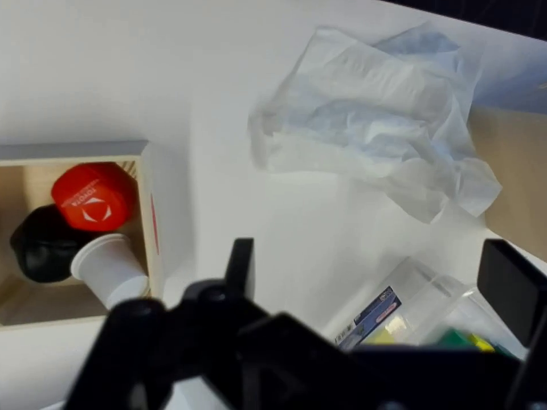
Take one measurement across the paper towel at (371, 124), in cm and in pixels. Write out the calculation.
Actual span ≈ 20.0 cm
Opposite edges: (249, 130), (466, 121)
Apparent span = √((466 - 249)² + (130 - 121)²) = 217 px
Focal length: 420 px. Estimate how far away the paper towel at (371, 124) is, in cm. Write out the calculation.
Distance = focal length · actual span / apparent span = 420 · 20.0 / 217 = 38.7 cm
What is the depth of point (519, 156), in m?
0.36
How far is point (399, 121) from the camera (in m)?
0.37
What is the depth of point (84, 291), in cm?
37.0
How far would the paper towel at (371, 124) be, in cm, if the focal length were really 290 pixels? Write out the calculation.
Distance = focal length · actual span / apparent span = 290 · 20.0 / 217 = 26.7 cm
